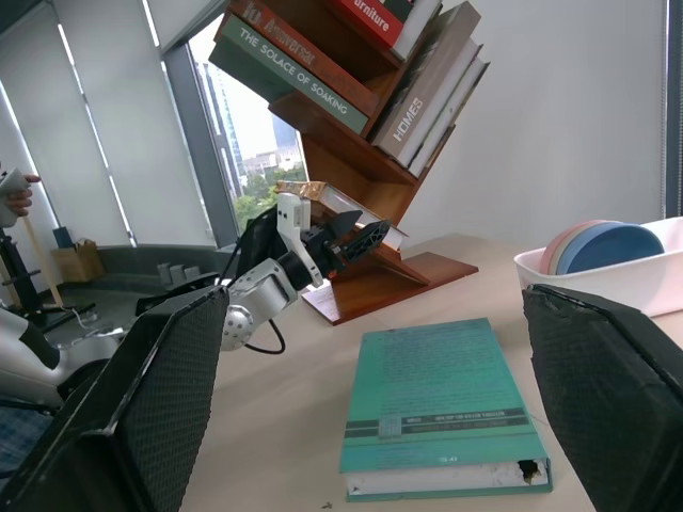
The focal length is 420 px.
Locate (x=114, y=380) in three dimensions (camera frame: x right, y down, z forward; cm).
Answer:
(-3.3, 1.9, 6.3)

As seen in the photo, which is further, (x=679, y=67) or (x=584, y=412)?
(x=679, y=67)

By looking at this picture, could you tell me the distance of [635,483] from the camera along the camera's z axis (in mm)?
64

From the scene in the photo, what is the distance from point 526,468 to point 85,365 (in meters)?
0.408

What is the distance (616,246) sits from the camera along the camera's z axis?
1.500 feet

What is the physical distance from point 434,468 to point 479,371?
5.08 inches

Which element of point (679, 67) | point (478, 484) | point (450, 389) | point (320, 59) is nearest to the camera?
point (478, 484)

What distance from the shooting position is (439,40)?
2.091 ft

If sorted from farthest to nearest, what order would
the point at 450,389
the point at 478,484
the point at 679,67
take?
the point at 679,67 > the point at 450,389 > the point at 478,484

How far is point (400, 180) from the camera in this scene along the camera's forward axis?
71.0 cm

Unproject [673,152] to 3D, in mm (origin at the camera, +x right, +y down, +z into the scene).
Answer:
(597, -181, 730)

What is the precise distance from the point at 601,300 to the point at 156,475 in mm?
85

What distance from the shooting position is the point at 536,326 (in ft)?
0.309

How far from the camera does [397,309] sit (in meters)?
0.668

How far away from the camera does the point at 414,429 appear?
1.177ft

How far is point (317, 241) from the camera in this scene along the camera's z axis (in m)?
0.489

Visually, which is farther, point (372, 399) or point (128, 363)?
point (372, 399)

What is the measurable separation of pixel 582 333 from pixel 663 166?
878 millimetres

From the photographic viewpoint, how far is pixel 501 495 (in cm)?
31.2

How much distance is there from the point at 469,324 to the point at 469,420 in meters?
0.175

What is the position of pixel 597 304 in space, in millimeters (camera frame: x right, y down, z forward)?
(49, 9, 78)

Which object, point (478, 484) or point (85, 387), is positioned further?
point (478, 484)

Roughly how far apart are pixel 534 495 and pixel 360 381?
0.189 meters
